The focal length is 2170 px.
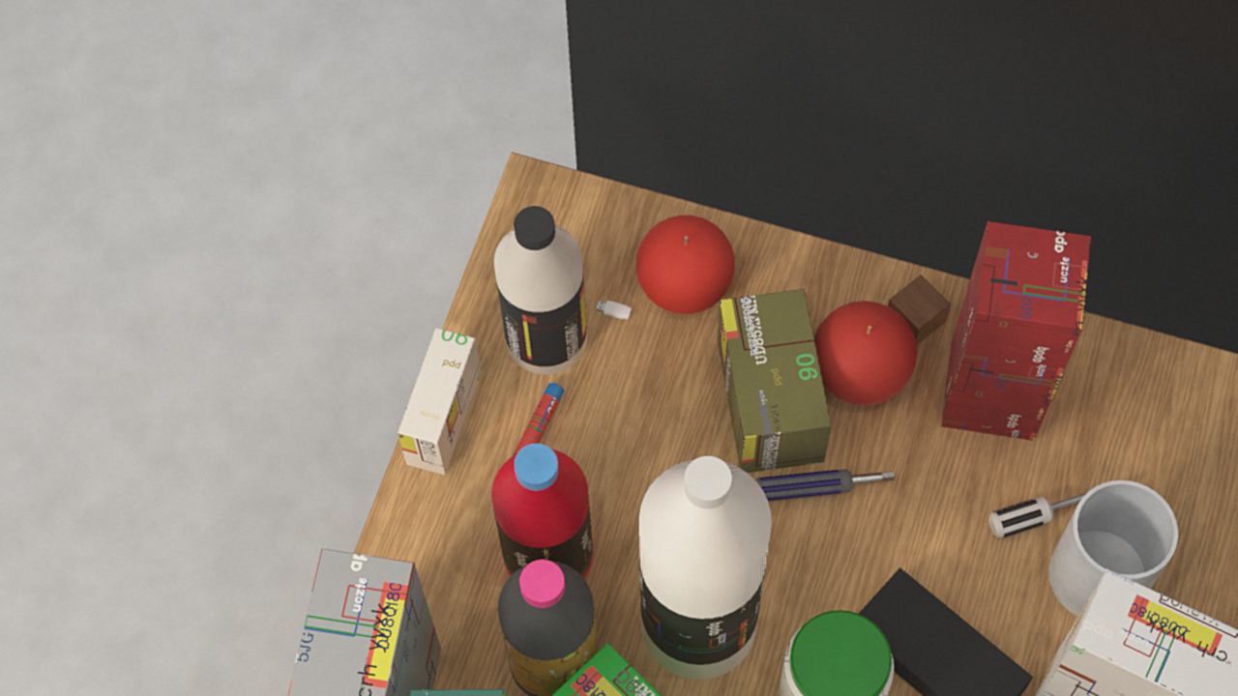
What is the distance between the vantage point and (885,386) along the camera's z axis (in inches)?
66.00

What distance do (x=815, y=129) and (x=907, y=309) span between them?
0.311 m

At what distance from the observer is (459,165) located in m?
2.559

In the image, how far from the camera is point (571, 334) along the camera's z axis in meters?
1.694

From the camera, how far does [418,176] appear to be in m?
2.554

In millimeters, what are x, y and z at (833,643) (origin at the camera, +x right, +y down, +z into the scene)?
(152, 210, 1542)

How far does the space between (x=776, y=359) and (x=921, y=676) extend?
0.262 metres

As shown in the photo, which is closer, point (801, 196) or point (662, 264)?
point (662, 264)

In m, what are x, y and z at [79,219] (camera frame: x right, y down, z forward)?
(-0.630, -0.150, 2.537)

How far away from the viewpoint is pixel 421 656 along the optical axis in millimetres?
1554

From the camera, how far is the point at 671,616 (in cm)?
151.2

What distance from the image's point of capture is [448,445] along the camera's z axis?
168.9 cm

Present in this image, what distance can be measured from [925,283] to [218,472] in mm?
980

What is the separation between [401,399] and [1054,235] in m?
1.055

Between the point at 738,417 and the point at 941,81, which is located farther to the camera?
the point at 941,81

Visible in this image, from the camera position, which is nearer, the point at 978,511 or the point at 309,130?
the point at 978,511

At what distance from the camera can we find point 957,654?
63.44 inches
